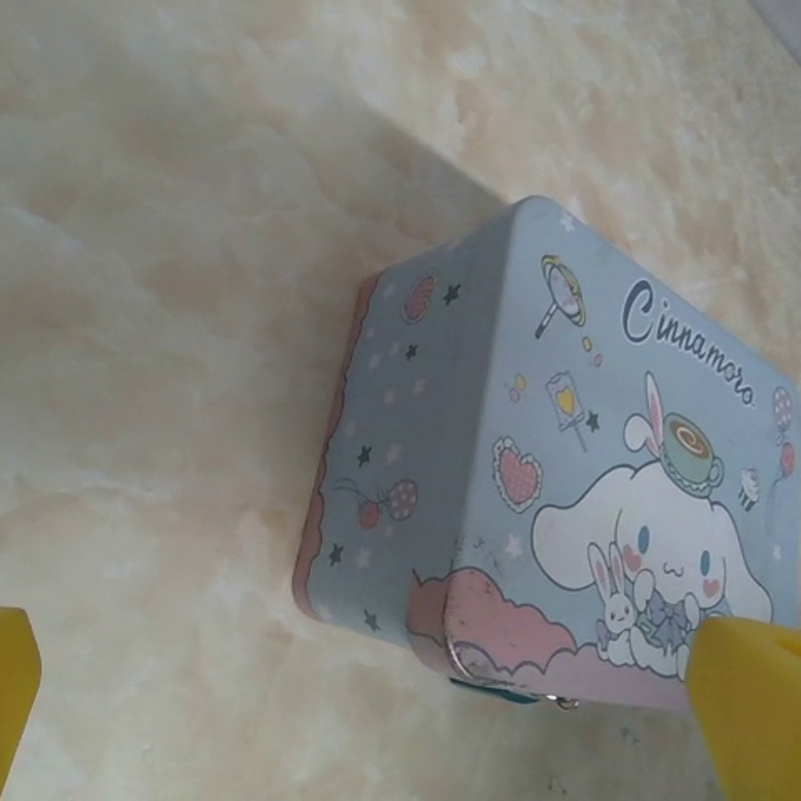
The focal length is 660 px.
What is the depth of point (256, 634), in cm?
19.9
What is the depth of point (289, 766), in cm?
20.0
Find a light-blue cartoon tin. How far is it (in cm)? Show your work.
Location: (569, 486)
Opposite edges: (519, 699), (625, 258)
Apparent size = sqrt((625 - 519)**2 + (699 - 258)**2) = 454 px
Actual size ~ 13.0 cm
Depth = focal length * actual size / apparent size = 660 * 13.0 / 454 = 18.9 cm
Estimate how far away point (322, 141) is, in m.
0.23
